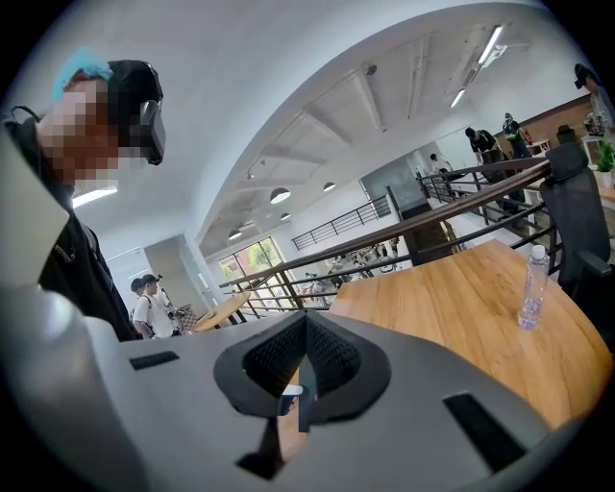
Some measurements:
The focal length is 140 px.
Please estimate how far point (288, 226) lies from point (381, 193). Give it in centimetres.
514 cm
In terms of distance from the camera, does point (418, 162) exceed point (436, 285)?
yep
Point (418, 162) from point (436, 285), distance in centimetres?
About 643 cm apart.
